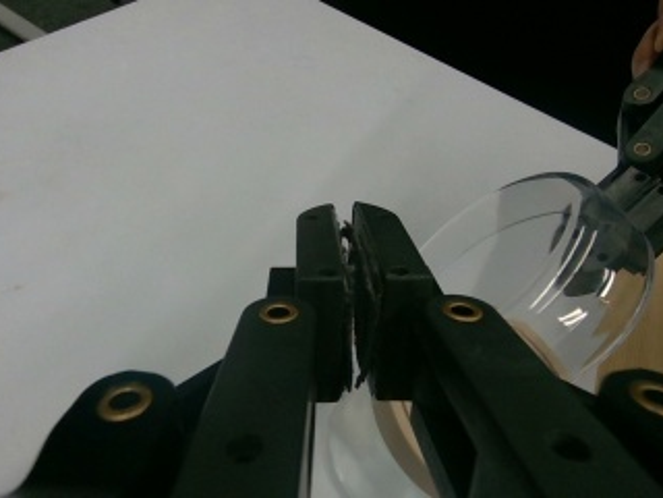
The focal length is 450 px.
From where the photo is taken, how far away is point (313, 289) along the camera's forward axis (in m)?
0.08

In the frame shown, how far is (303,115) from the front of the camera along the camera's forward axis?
1.315ft

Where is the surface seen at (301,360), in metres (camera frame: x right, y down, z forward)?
(-0.004, 0.016, 0.065)

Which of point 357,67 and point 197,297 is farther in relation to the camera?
point 357,67

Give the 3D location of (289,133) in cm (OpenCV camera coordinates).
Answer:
(-3.6, -9.7, 37.9)

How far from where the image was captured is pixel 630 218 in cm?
14.5

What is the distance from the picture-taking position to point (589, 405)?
0.06 meters

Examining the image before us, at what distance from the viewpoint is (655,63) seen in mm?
163

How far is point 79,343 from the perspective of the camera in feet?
0.76

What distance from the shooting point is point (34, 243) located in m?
0.26

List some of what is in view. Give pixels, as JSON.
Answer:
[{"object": "lid", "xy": [543, 270]}]

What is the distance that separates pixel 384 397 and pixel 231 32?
45.7cm

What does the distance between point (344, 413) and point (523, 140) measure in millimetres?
353

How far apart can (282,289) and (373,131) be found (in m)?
0.34

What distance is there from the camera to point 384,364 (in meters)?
0.09

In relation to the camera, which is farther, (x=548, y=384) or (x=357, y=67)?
(x=357, y=67)

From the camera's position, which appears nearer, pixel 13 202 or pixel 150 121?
pixel 13 202

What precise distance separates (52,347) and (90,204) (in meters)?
0.10
